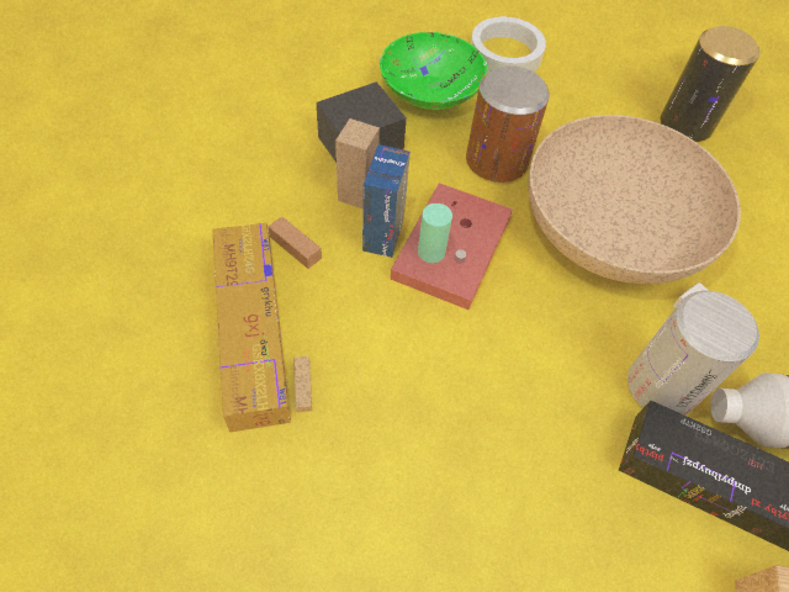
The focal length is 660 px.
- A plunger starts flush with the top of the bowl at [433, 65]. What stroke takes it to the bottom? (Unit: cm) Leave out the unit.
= 3.8
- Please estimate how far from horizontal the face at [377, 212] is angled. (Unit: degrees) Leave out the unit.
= 90
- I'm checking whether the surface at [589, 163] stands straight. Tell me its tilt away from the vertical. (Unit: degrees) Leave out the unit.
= 52
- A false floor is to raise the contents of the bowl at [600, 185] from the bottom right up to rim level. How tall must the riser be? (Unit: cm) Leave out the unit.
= 5.5
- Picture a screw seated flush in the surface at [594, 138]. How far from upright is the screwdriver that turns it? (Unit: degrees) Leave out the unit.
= 62
